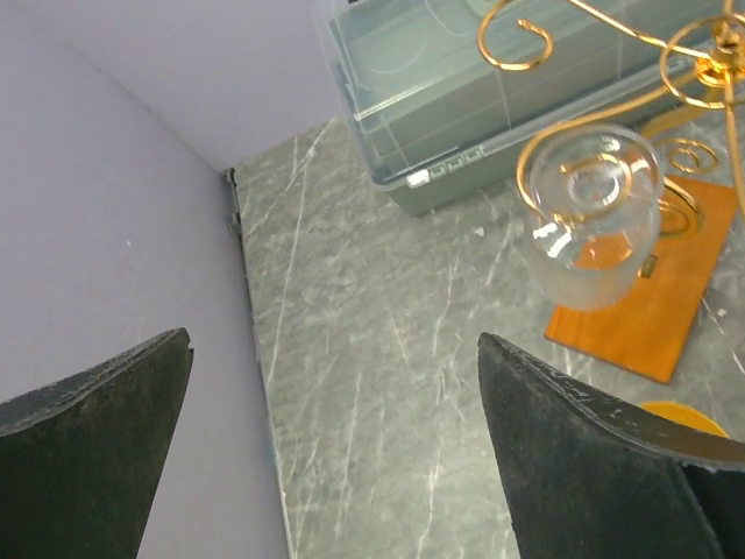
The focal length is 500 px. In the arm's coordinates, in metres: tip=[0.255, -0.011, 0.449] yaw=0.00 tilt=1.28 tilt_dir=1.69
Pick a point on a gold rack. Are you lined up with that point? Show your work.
Gold rack: pixel (728, 64)
Going straight down, the gripper lands at: (499, 442)
Offset right in the picture ≈ 0.163 m
Offset up in the picture ≈ 0.157 m
Picture right, in the arm's axes = (cos(yaw), sin(yaw)) = (cos(0.00), sin(0.00)) = (1.000, 0.000)
Picture up, in the arm's axes = (-sin(yaw), cos(yaw)) = (0.000, 1.000)
Move = offset right × picture right + offset up × picture up = 0.163 × (1.000, 0.000) + 0.157 × (0.000, 1.000) = (0.163, 0.157) m
Target = tip + move = (0.255, -0.011) + (0.163, 0.157) = (0.418, 0.146) m
Distance to move = √(0.163² + 0.157²) = 0.226 m
Lined up (within 0.02 m)? 0.226 ≥ 0.02, so no
